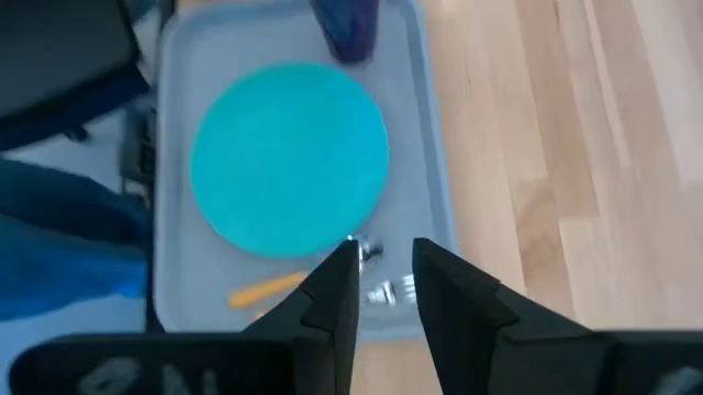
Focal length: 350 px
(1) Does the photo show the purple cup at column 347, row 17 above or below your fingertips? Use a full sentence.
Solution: In the photo, the purple cup at column 347, row 17 is above the fingertips.
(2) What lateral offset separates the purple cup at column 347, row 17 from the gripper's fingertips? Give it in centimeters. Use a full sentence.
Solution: In the left-right direction, the purple cup at column 347, row 17 is displaced from the claw by 1.5 cm to the left.
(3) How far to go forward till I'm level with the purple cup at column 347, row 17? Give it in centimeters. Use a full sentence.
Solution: The forward distance from the fingertips along the approach axis to the purple cup at column 347, row 17 is 34.2 cm.
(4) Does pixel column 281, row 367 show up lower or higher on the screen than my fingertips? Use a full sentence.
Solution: In the shot, pixel column 281, row 367 appears lower than the fingertips.
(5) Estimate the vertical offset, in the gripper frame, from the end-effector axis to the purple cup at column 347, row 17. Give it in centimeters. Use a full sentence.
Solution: In the gripper's frame, the vertical correction needed to align with the purple cup at column 347, row 17 is 10.6 cm up.
